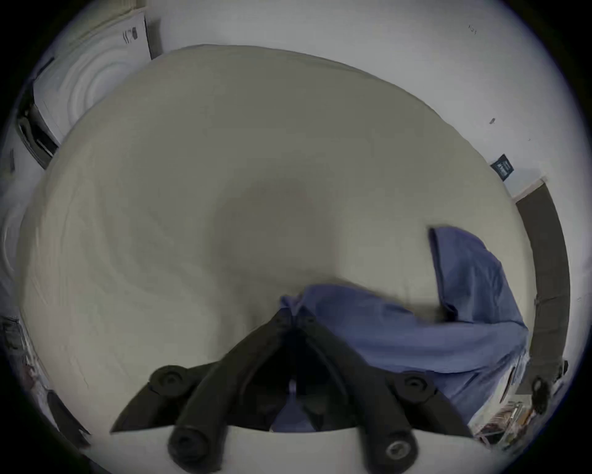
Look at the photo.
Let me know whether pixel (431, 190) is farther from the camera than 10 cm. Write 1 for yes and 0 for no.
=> 1
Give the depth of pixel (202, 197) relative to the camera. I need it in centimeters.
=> 15.8 cm
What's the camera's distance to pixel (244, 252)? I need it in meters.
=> 0.149 m
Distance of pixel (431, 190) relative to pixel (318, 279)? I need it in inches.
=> 9.6 in
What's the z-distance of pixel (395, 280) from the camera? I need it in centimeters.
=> 16.4 cm
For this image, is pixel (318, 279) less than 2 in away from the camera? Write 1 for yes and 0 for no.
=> 0
